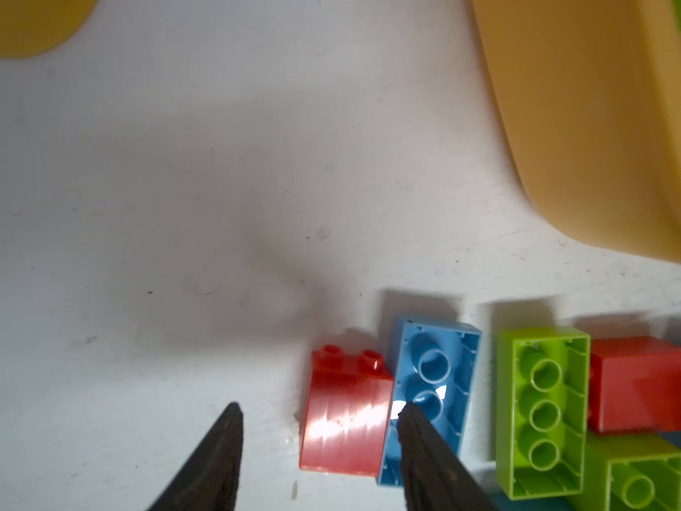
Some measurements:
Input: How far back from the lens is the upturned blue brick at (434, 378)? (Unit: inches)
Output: 4.9 in.
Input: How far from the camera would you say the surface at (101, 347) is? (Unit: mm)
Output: 116 mm.
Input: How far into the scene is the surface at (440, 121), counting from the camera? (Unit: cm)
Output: 12.2 cm.
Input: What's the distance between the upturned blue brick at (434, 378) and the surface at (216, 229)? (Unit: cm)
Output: 10.4 cm.
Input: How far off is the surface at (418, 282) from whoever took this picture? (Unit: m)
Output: 0.129 m.
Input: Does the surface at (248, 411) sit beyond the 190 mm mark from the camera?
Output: Nope.
